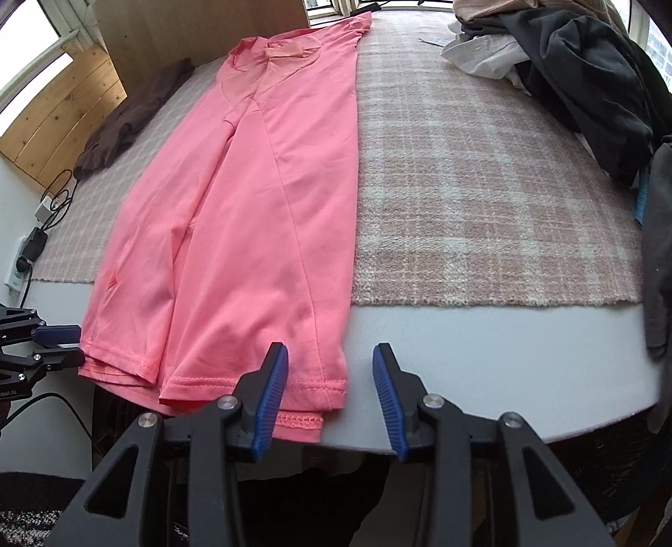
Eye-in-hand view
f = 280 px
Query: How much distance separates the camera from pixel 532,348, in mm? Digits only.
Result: 109
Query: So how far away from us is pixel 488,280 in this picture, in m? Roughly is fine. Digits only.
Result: 0.13
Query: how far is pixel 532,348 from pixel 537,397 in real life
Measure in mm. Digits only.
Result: 25
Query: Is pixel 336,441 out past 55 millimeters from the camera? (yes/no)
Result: Yes
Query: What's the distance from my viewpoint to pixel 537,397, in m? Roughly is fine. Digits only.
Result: 0.10
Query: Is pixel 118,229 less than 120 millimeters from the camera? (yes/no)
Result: No
